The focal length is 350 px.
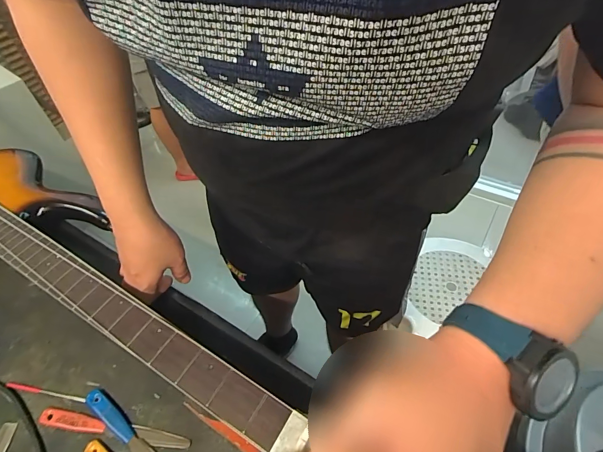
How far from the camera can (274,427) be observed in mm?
324

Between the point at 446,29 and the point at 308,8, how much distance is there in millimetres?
66

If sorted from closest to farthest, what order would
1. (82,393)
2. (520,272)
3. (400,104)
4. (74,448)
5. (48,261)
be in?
(400,104) < (520,272) < (74,448) < (82,393) < (48,261)

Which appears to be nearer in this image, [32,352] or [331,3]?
[331,3]

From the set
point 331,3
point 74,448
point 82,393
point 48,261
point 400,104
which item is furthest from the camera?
point 48,261

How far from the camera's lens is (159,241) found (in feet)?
1.431

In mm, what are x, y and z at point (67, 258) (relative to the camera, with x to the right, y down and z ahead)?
(-336, 47, 478)

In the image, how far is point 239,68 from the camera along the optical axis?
0.206 meters

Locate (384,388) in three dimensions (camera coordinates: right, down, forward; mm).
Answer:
(50, 100, 214)

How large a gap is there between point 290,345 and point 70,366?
0.818m

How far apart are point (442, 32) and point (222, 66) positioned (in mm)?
123

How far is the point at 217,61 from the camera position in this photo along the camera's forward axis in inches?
8.16

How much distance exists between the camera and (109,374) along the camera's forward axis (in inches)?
17.01

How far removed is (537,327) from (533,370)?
0.027m

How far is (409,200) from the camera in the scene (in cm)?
40.9

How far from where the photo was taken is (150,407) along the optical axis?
0.405m

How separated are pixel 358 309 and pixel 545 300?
399 millimetres

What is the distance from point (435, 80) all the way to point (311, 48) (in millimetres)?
67

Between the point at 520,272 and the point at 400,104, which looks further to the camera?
the point at 520,272

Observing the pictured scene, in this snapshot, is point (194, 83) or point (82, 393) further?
point (82, 393)

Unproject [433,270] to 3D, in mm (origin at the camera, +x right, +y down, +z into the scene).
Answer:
(327, 111, 879)

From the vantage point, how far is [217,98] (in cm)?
25.6

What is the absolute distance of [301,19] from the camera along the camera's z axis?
0.176 m
